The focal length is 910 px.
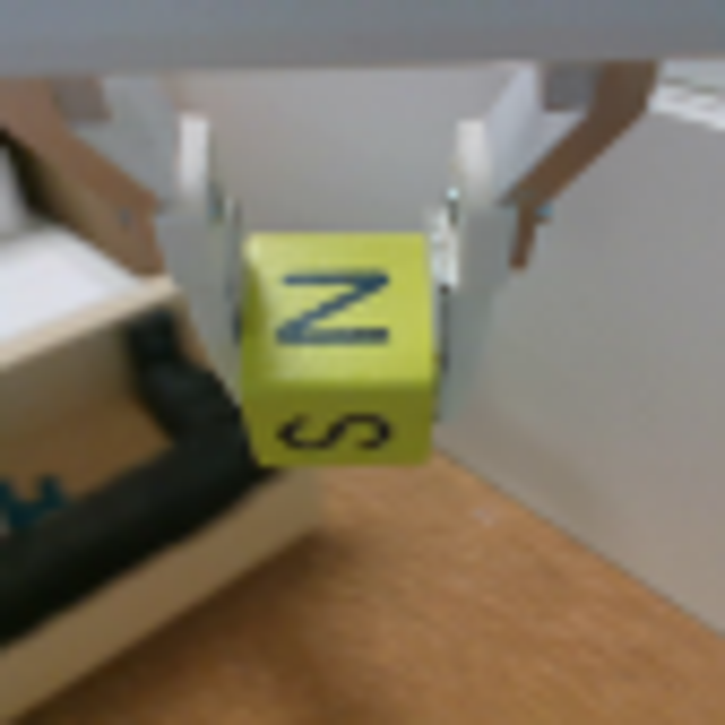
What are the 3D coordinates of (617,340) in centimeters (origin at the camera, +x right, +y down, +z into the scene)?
(11.1, -1.0, 41.0)

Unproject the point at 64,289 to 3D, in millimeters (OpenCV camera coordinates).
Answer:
(-174, -42, 517)

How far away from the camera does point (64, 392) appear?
0.358 meters

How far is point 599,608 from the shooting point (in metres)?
0.475

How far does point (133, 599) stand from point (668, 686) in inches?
10.15

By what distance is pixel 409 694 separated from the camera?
0.439 metres

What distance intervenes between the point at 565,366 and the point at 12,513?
0.257 metres

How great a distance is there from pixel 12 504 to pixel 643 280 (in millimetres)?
273

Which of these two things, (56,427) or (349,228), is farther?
(349,228)

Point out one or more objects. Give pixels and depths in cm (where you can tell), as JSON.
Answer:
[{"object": "black handle", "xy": [151, 470], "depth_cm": 32.1}, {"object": "small yellow cube-like block", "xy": [349, 349]}, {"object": "brown cork-textured tabletop", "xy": [479, 582], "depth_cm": 49.1}]

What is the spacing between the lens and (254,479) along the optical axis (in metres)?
0.331

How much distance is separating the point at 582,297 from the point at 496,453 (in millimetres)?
141

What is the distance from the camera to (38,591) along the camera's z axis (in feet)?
0.936

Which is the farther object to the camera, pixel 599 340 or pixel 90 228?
pixel 90 228

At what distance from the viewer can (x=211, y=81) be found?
557 millimetres

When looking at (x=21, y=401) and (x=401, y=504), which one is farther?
(x=401, y=504)

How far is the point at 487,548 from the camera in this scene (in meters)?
0.511

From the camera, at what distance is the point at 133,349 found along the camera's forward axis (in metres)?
0.366
